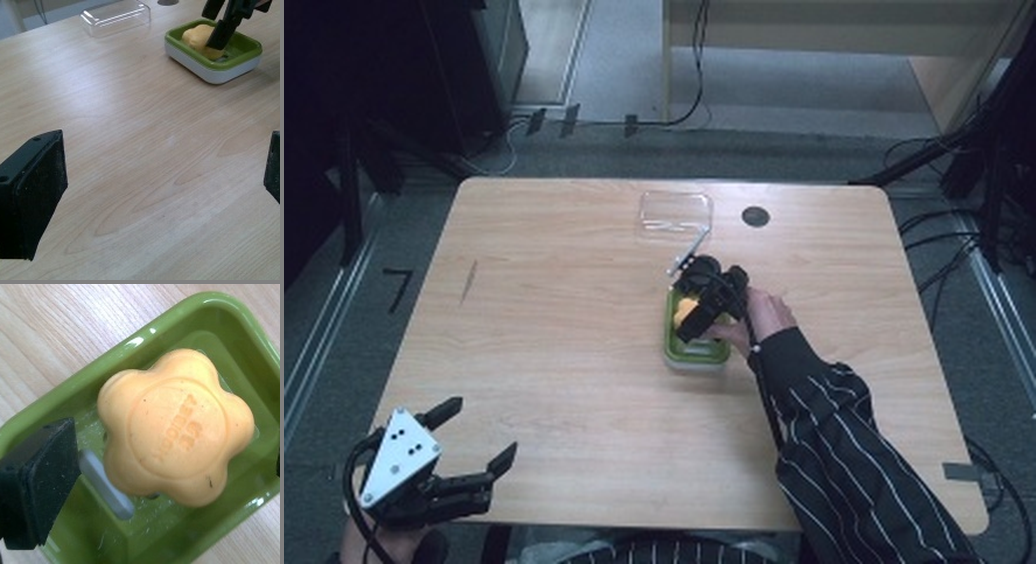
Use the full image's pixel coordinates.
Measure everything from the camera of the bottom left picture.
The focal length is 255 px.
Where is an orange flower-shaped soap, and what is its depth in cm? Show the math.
Position in the image: (174, 427)
Edges: (104, 462), (246, 405)
Apparent size = √((246 - 104)² + (462 - 405)²) = 153 px
Actual size ≈ 6.2 cm
Distance from the camera = focal length · actual size / apparent size = 255 · 6.2 / 153 = 10.3 cm
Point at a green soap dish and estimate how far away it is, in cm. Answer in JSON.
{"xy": [232, 319], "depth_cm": 11.9}
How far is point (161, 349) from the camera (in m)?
0.125
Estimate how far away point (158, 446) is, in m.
0.096
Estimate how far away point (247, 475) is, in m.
0.123
